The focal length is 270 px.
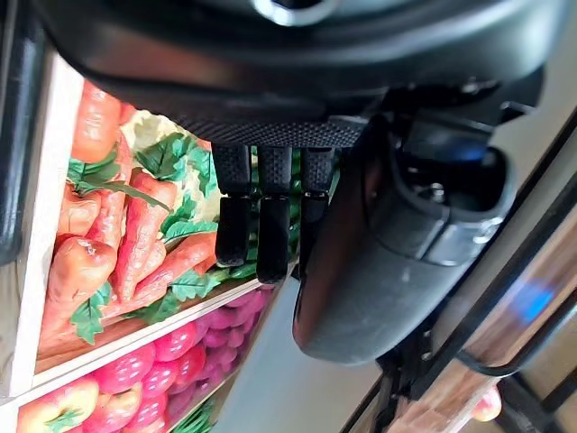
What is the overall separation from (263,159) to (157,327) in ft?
1.109

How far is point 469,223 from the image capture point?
4.9 cm

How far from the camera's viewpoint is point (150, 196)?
266 mm

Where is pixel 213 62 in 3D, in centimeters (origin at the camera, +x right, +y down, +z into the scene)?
(-1.4, -2.7, 4.5)

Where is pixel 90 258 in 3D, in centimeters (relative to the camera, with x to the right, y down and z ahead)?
(-17.3, 2.5, 22.5)

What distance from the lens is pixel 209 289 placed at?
1.406ft

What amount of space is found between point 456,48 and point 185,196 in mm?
311

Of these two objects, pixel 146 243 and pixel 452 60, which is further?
pixel 146 243

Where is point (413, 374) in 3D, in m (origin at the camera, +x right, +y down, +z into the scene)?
(0.177, 0.231, 0.431)

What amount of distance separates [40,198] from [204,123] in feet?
0.582

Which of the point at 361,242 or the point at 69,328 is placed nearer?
the point at 361,242

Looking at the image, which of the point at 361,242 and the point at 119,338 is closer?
the point at 361,242

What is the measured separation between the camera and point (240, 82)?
0.048 meters

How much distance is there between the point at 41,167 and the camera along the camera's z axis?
17.2cm

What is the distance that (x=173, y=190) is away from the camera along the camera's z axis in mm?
289

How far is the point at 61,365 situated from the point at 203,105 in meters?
0.339

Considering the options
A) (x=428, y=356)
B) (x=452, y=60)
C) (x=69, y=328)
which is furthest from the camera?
(x=428, y=356)

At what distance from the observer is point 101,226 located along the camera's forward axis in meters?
0.236

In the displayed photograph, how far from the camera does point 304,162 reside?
137 millimetres

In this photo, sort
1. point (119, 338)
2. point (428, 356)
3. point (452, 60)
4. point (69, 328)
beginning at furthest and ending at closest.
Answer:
point (428, 356) → point (119, 338) → point (69, 328) → point (452, 60)

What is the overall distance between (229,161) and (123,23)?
8.5 centimetres

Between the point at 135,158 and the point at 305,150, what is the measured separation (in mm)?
188

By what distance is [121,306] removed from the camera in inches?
11.42
